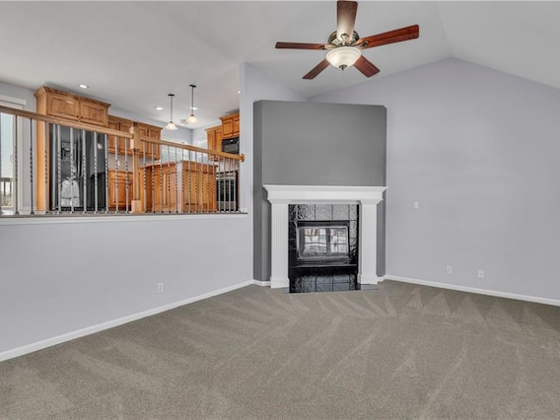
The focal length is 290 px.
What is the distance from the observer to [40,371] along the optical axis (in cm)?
209

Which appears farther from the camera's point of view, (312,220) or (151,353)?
(312,220)

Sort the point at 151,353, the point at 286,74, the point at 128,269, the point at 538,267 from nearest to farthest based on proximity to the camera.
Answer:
1. the point at 151,353
2. the point at 128,269
3. the point at 538,267
4. the point at 286,74

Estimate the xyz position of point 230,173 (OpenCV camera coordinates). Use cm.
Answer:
(-76, -57, 443)

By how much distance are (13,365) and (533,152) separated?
18.6ft

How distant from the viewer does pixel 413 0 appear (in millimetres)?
2954

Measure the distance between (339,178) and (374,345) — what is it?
251cm

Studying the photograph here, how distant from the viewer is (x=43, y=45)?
12.5 ft

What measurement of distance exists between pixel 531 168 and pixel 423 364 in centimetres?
304

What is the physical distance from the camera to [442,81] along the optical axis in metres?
4.21

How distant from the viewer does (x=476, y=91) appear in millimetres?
3937

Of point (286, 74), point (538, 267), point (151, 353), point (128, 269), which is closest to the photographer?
point (151, 353)

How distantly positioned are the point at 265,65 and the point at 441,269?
13.2 feet

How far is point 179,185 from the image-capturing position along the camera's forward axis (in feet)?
14.0

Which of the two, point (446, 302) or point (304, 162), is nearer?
point (446, 302)

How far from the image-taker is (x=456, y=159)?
4.09 metres

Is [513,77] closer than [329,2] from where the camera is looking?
No

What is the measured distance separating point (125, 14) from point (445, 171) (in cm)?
451

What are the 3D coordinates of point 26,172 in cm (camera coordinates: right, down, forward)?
(-457, -68, 527)

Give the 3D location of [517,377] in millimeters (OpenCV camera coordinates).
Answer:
(1654, 1164, 1977)

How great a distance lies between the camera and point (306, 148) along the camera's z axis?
4302mm

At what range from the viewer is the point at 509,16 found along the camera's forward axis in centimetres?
265

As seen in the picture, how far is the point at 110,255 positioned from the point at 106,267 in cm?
11
